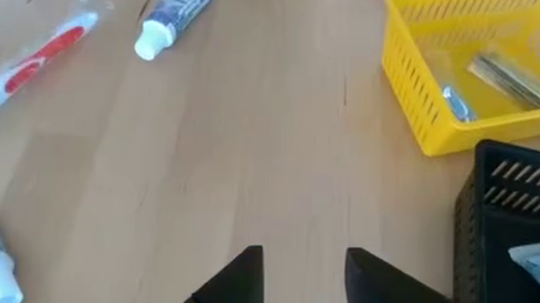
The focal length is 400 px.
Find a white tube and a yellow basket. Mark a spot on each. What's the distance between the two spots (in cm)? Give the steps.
White tube: pixel (171, 5), depth ~ 29.9 cm
Yellow basket: pixel (535, 14), depth ~ 30.7 cm
Difference in the image plane ~ 28.0 cm
Depth difference = 30.7 - 29.9 = 0.8 cm
Total distance = sqrt(difference in the image plane**2 + depth difference**2) = sqrt(28.0**2 + 0.8**2) = 28.0 cm
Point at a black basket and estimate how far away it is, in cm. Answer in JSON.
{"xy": [535, 193], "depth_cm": 24.8}
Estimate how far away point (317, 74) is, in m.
0.305
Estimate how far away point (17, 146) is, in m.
0.258
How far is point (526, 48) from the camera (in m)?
0.324
